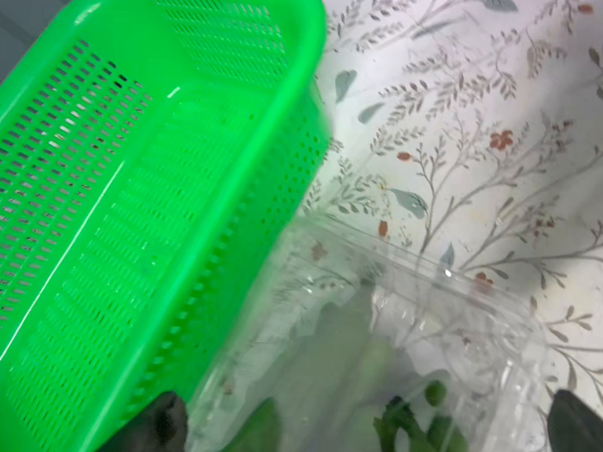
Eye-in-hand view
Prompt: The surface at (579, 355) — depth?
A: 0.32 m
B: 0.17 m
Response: B

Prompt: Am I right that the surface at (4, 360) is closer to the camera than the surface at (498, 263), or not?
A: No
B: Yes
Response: A

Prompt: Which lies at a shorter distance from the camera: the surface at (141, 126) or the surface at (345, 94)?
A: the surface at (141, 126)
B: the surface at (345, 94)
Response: B

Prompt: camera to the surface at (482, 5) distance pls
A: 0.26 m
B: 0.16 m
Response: A

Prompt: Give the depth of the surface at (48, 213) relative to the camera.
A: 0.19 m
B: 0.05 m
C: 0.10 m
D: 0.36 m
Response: D

